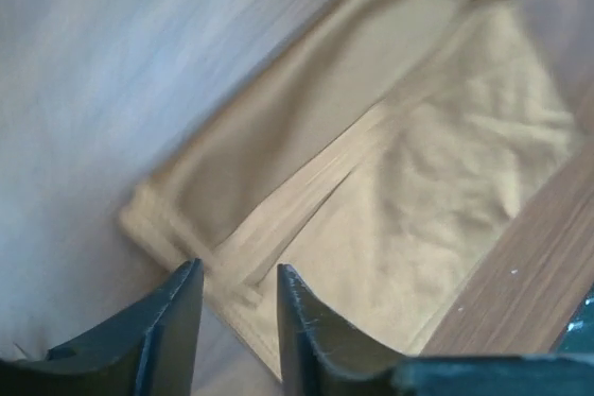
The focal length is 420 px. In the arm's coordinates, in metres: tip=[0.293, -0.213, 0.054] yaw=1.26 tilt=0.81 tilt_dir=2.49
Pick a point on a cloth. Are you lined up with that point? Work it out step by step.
Cloth: at (376, 160)
Where the gripper would land if lowered vertically: (205, 245)
Error right in the image ≈ 0.095 m
Error up in the image ≈ 0.041 m
Image right, in the arm's axes = (cos(yaw), sin(yaw)) = (cos(1.26), sin(1.26)) = (0.306, 0.952)
Image up, in the arm's axes = (-sin(yaw), cos(yaw)) = (-0.952, 0.306)
Move = error right × image right + error up × image up = 0.095 × (0.306, 0.952) + 0.041 × (-0.952, 0.306) = (-0.010, 0.103) m
New position = tip + move = (0.293, -0.213) + (-0.010, 0.103) = (0.283, -0.110) m
Length of the move = √((-0.010)² + 0.103²) = 0.103 m
Lined up (within 0.02 m)? 0.103 ≥ 0.02, so no
